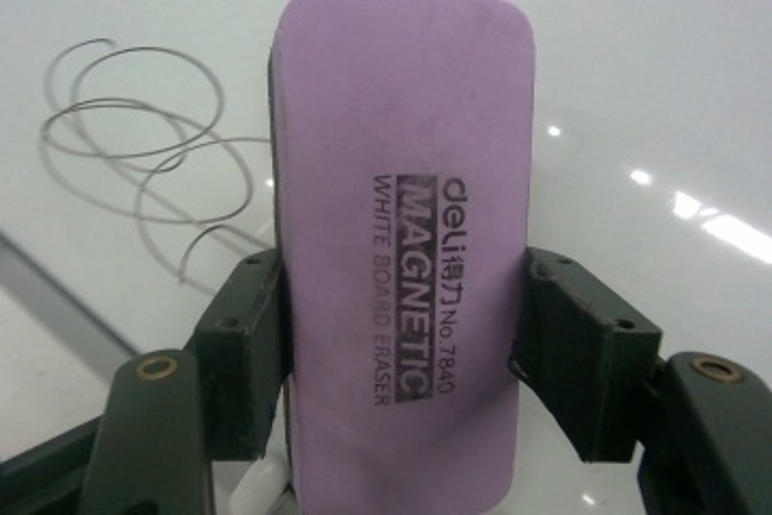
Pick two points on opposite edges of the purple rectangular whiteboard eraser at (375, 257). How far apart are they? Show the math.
Real size ≈ 4.5 cm
Edge pixels: (286, 257), (522, 257)
Size in pixels = 522 − 286 = 236 px
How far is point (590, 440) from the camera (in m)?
0.071
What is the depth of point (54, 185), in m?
0.177
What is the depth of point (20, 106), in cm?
18.4
